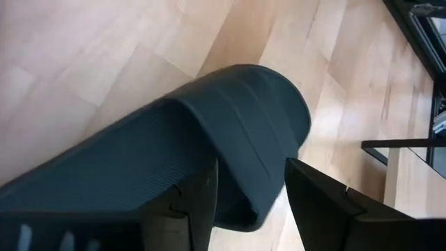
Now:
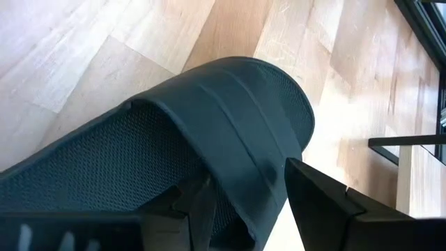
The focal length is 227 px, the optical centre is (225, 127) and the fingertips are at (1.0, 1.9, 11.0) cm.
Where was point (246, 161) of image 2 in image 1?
[252, 155]
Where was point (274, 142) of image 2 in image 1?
[275, 138]
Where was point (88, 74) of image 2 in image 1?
[123, 75]
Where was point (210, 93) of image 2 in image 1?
[224, 94]
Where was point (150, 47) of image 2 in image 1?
[172, 53]
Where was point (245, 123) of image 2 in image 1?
[252, 122]
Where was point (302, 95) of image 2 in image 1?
[300, 99]
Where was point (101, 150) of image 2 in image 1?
[134, 141]
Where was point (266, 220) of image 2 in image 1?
[266, 198]
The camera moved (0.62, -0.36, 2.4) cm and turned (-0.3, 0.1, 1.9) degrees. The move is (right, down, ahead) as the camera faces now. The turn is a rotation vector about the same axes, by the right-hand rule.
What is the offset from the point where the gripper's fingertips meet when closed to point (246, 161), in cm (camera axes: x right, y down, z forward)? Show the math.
Same point in image 1: (252, 155)
Lens distortion: small, but there's too little parallax to triangulate reliably
Estimated depth: about 11.0 cm
Right of the camera = (x - centre x) * depth / focal length = (246 - 225) * 11.0 / 227 = 1.0 cm
Down from the camera = (y - centre y) * depth / focal length = (161 - 127) * 11.0 / 227 = 1.6 cm
From the fingertips = (right, down, depth) - fingertips = (1.0, 1.6, 11.0) - (1.0, 1.9, 11.0) = (0.0, -0.3, 0.0) cm
Between the fingers? yes
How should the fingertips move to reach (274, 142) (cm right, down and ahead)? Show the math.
Same point in image 1: (275, 138)
Lens distortion: small
With the camera's turn undone = (275, 138) rotated by (0.3, -0.1, -1.9) degrees = (275, 135)
Disparity in y = 135 - 142 = -7 px, too small to triangulate
Estimated depth: about 12.9 cm
Right of the camera = (x - centre x) * depth / focal length = (274 - 225) * 12.9 / 227 = 2.8 cm
Down from the camera = (y - centre y) * depth / focal length = (142 - 127) * 12.9 / 227 = 0.9 cm
From the fingertips = (right, down, depth) - fingertips = (2.8, 0.9, 12.9) - (1.0, 1.9, 11.0) = (1.8, -1.0, 1.9) cm
Between the fingers? no
